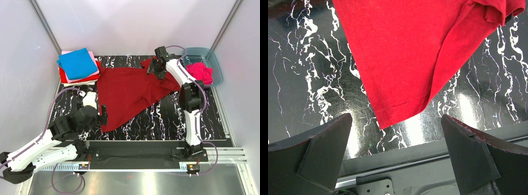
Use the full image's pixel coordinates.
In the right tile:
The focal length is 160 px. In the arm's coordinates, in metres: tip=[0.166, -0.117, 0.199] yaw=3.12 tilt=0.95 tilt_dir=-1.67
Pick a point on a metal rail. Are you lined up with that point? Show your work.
Metal rail: at (402, 166)
Going straight down, the gripper lands at: (387, 114)
Gap right in the picture ~ 0.034 m
Gap up in the picture ~ -0.111 m
Picture right, in the arm's axes = (cos(yaw), sin(yaw)) = (cos(3.12), sin(3.12)) = (-1.000, 0.022)
Picture up, in the arm's axes = (-sin(yaw), cos(yaw)) = (-0.022, -1.000)
Move = gap right * picture right + gap up * picture up = 0.034 * (-1.000, 0.022) + (-0.111) * (-0.022, -1.000) = (-0.032, 0.112) m
New position = tip + move = (0.166, -0.117) + (-0.032, 0.112) = (0.134, -0.005) m
Distance to move = sqrt((-0.032)**2 + 0.112**2) = 0.116 m
Lined up (within 0.02 m)? 0.116 >= 0.02, so no
